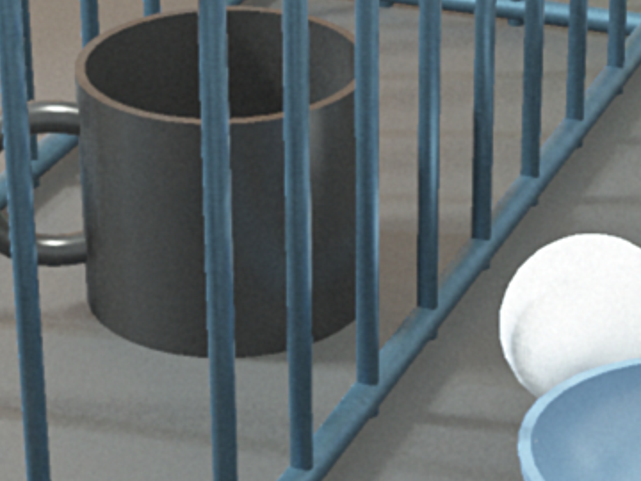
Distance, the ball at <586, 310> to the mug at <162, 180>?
127 mm.
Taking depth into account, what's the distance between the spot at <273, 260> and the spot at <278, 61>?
84 mm.
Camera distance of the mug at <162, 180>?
748 mm.
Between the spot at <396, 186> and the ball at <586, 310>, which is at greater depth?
The spot at <396, 186>.
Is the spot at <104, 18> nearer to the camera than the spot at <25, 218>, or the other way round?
The spot at <25, 218>.
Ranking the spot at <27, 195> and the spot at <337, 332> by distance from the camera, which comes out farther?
The spot at <337, 332>.
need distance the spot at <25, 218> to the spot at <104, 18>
377 mm.
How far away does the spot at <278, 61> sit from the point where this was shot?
816 mm.
